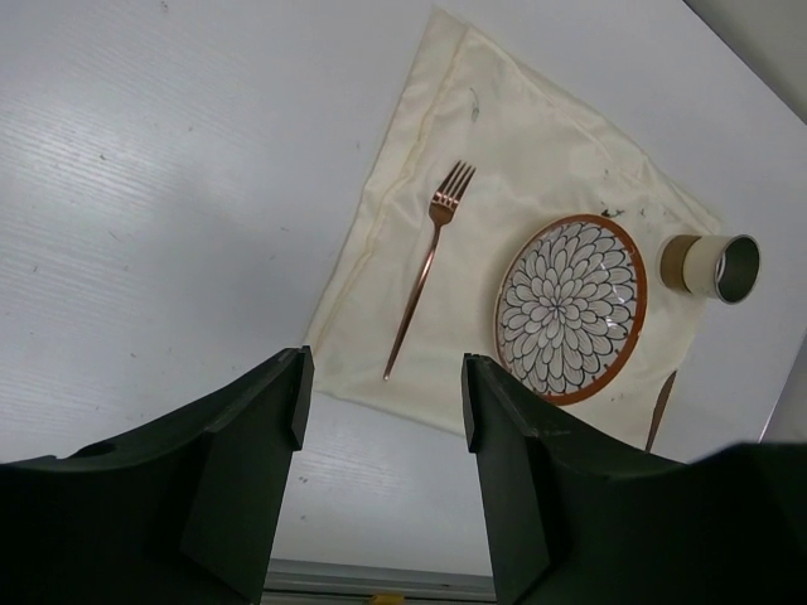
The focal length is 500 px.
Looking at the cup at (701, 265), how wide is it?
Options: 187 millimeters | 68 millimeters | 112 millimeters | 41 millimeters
68 millimeters
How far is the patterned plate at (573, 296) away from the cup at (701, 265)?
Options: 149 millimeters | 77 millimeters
149 millimeters
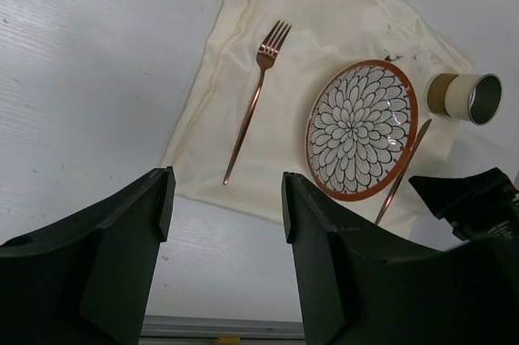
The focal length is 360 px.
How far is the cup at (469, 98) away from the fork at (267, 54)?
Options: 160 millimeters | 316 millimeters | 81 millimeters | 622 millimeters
316 millimeters
